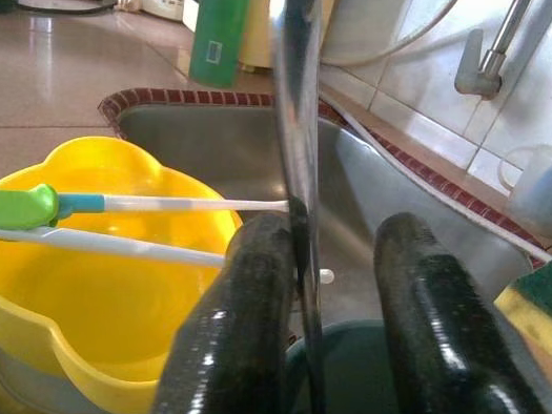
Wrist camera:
Prompt: How far away from the viewer does point (384, 186) sit? Use centimeters. Digits only.
Response: 55.8

Prompt: If you measured from the camera, would point (487, 177) or point (111, 396) be closer?
Response: point (111, 396)

Prompt: Give me the direct distance from point (72, 53) to point (487, 177). Use centimeters. Digits only.
Response: 54.8

